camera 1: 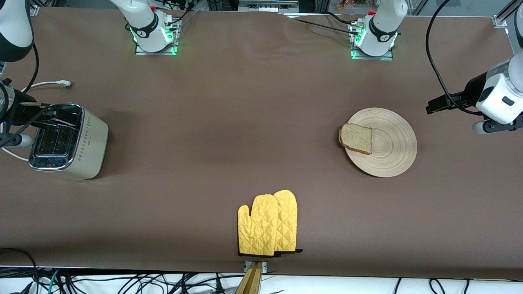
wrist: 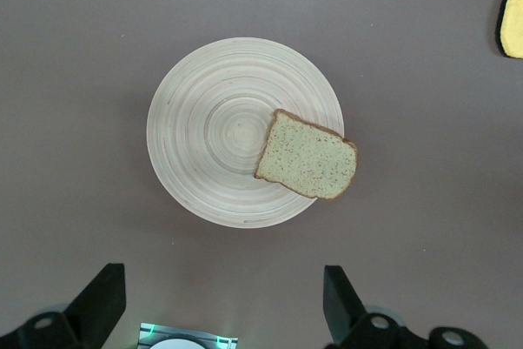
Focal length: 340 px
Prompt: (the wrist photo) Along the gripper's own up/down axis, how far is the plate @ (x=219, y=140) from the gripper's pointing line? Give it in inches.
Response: Up by 1.3 inches

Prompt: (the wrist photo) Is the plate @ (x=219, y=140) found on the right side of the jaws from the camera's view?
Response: No

